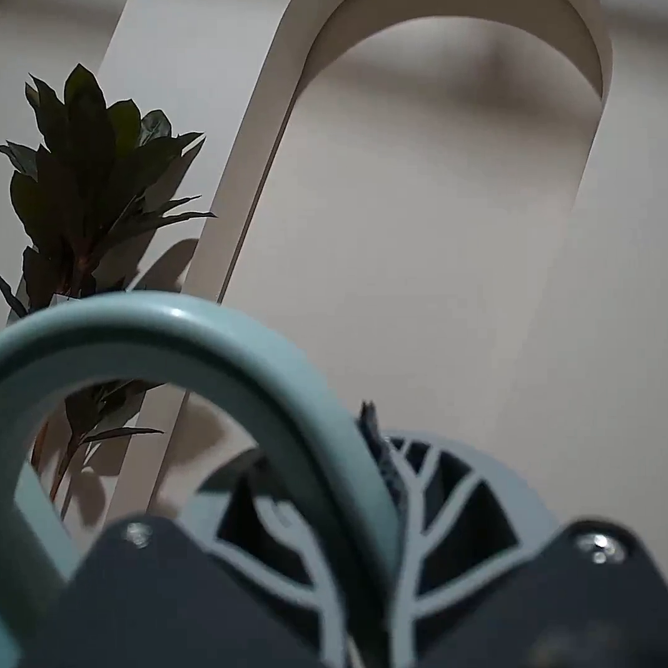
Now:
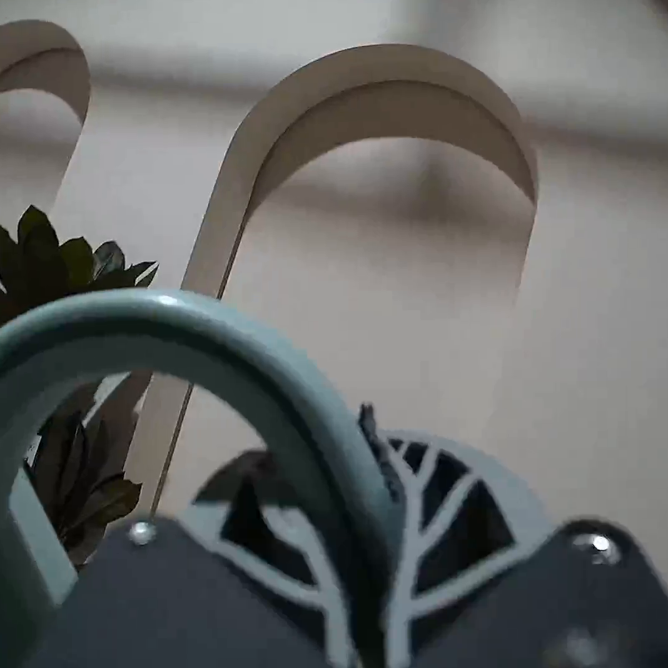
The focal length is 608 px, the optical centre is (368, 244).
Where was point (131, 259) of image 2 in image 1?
[177, 129]
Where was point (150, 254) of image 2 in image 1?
[197, 126]
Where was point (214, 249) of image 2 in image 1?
[261, 127]
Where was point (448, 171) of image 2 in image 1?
[513, 57]
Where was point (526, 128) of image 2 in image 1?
[604, 16]
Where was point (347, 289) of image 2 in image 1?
[396, 176]
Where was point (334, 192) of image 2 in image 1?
[391, 72]
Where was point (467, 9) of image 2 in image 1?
out of view
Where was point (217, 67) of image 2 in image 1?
out of view
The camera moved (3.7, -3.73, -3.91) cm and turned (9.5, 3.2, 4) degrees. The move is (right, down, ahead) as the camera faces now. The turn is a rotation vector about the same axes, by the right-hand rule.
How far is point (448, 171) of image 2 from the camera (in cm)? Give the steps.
Same point in image 1: (513, 57)
Lens distortion: small
Corrected for the turn = (513, 57) rotated by (-9.5, -3.2, -4) degrees = (464, 156)
Disparity in x = 464 − 448 = 16 px
Pixels from centre = 464 − 368 = 96 px
Depth = (focal length × move right − pixels from centre × move ahead) ÷ disparity = (608 × 3.7 − 96 × (-3.91)) ÷ 16 = (2249.6 − (-375.36)) ÷ 16 = 2624.96 ÷ 16 = 164.1 cm
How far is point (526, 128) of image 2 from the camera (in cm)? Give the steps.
Same point in image 1: (604, 16)
Lens distortion: too large to triangulate
Depth ≈ 144.0 cm
